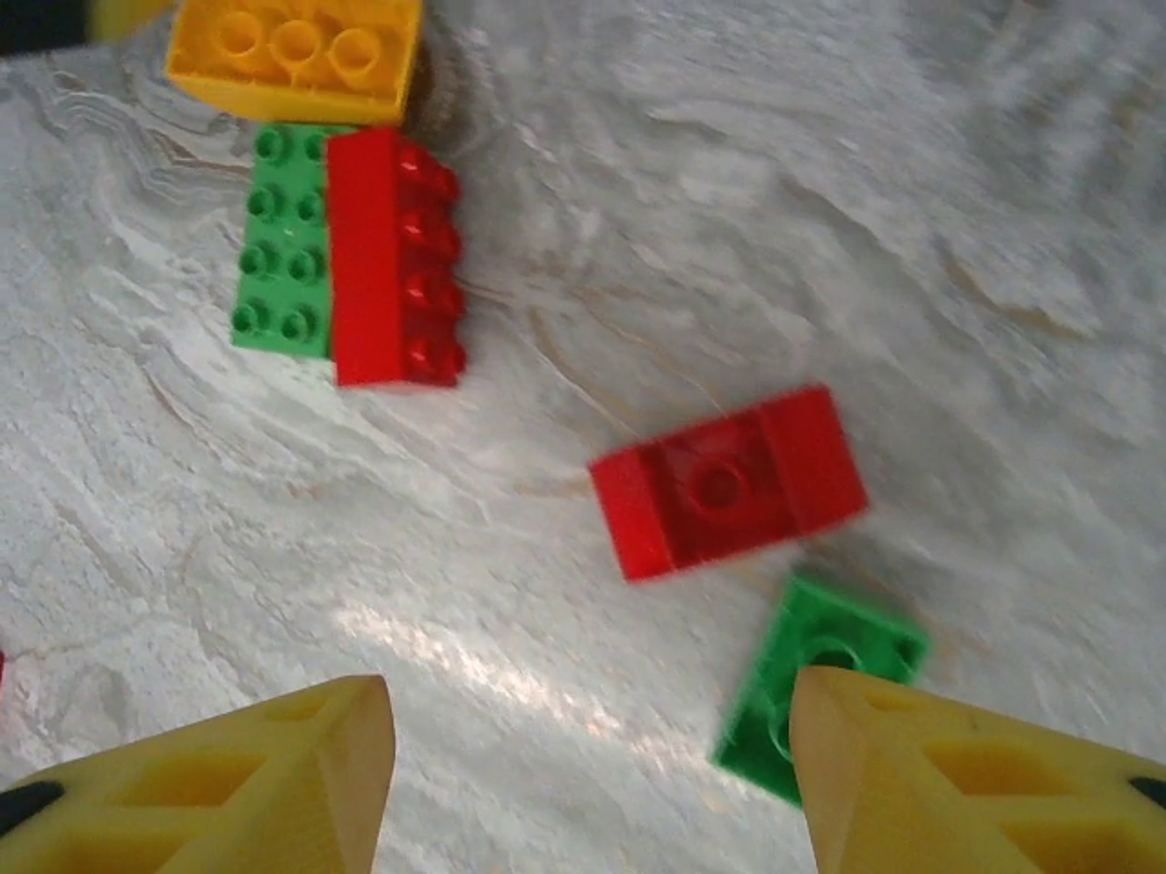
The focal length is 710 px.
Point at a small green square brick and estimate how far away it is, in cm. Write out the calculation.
Position in the image: (281, 314)
Edge pixels: (278, 351), (300, 125)
Size in pixels = √((300 - 278)² + (351 - 125)²) = 227 px
True size ≈ 6.3 cm
Distance = focal length · true size / size in pixels = 710 · 6.3 / 227 = 19.7 cm
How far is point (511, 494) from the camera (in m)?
0.199
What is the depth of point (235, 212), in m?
0.223
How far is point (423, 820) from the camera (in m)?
0.207
